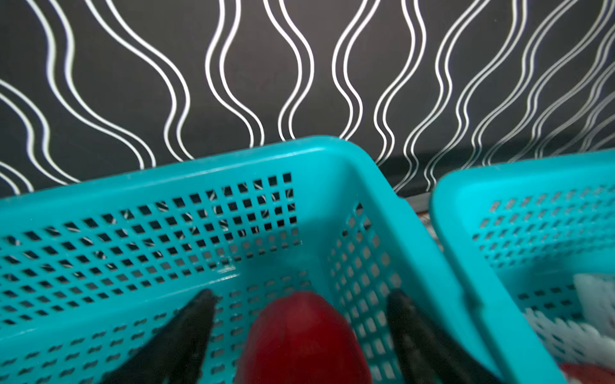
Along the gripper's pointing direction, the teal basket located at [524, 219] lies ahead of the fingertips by 0.057 metres.
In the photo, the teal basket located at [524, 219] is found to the right of the gripper.
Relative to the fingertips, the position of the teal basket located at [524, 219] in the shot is higher.
